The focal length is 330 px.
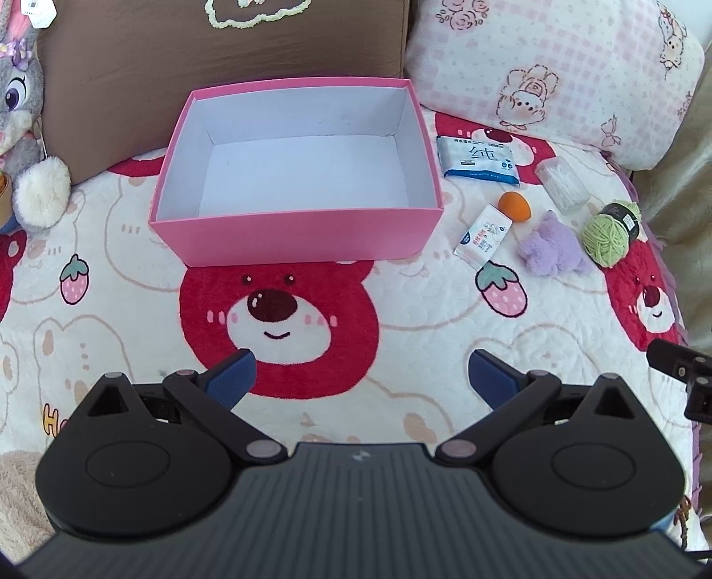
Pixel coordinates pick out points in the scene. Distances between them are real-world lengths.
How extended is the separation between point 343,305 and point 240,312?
11.5cm

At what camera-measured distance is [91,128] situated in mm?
346

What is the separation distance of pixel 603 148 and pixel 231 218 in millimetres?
680

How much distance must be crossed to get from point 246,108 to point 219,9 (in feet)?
0.49

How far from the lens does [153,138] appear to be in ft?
1.34

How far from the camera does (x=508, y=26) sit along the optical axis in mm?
338

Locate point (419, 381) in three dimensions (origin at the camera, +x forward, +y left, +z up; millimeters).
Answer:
(334, -65, -112)

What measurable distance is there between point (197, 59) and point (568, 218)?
23.09 inches

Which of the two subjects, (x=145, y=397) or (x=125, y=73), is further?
(x=125, y=73)

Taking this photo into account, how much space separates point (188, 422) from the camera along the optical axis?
0.07 meters

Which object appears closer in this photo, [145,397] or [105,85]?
[145,397]

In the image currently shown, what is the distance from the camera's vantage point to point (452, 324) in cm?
36.3

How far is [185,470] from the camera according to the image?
48 mm

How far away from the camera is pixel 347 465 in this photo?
0.05 m

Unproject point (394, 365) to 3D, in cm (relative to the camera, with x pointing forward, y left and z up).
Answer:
(34.0, -3.8, -9.6)

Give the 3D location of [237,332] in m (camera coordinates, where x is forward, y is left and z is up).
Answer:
(0.343, 0.132, -0.063)

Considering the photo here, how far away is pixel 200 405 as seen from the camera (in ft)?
0.24

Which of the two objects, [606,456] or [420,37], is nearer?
[606,456]

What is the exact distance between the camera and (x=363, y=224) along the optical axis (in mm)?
311

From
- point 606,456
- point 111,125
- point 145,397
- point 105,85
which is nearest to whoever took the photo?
point 606,456

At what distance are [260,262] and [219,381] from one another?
276 millimetres

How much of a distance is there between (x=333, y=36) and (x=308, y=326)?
0.36 m

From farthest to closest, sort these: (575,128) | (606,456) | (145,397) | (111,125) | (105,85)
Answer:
(575,128) → (111,125) → (105,85) → (145,397) → (606,456)
